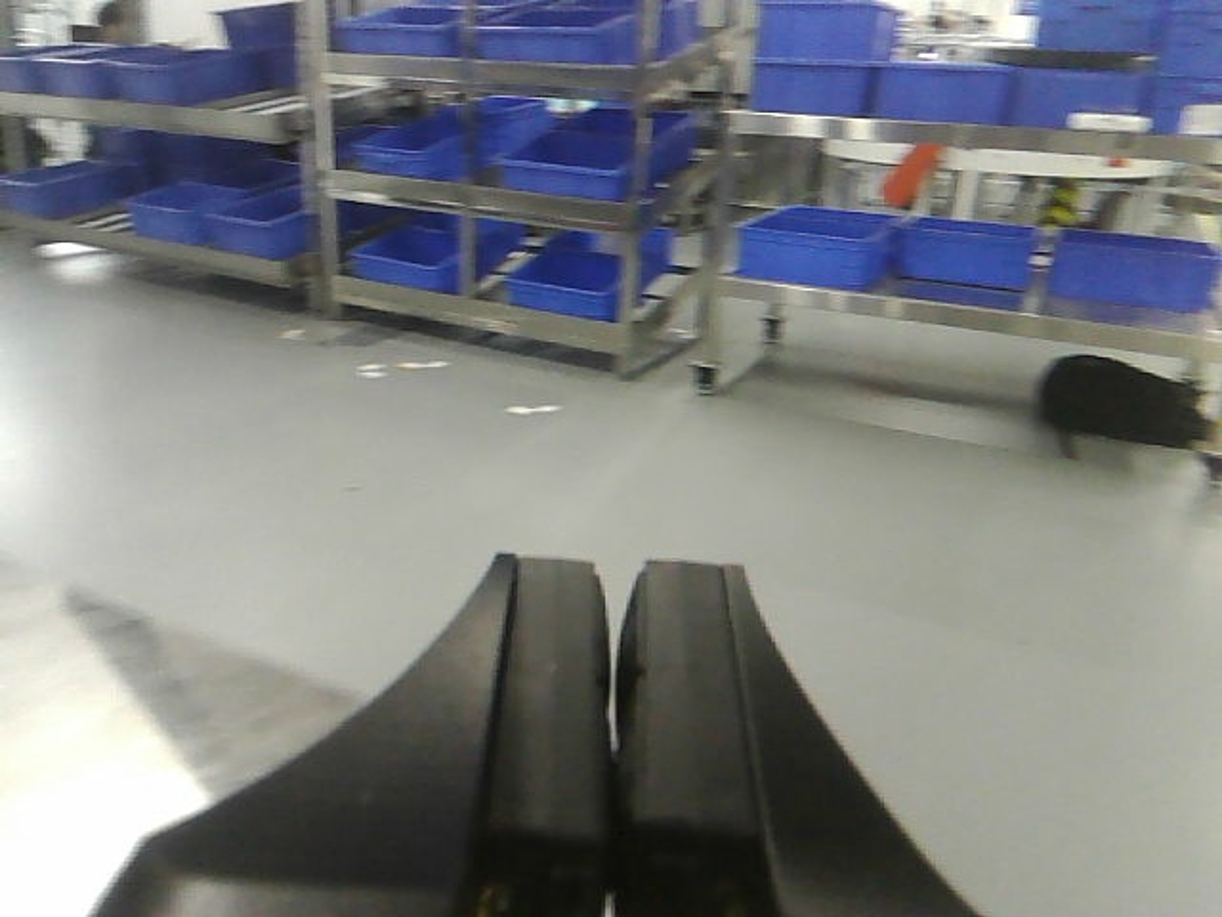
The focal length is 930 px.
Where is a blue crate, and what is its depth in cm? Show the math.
Pixel: (1142, 272)
Edges: (1131, 304), (1139, 238)
Size in the image = √((1139 - 1131)² + (304 - 238)²) = 66 px
Actual size ≈ 19.8 cm
Distance = focal length × actual size / size in the image = 930 × 19.8 / 66 = 279.0 cm
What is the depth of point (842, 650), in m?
1.666
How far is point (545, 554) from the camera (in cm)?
194.6
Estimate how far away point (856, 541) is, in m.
2.041
